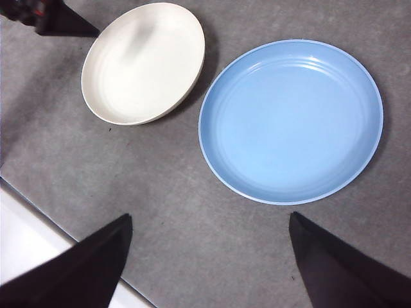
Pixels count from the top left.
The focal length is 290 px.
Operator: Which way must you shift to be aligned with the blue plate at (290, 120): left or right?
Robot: Right, I think.
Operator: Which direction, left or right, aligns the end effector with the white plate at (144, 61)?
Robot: Easy: left.
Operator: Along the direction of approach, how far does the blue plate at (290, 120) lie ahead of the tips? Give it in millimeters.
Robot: That'd be 232 mm.
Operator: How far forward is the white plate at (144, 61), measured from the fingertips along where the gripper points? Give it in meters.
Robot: 0.36 m from the fingertips.
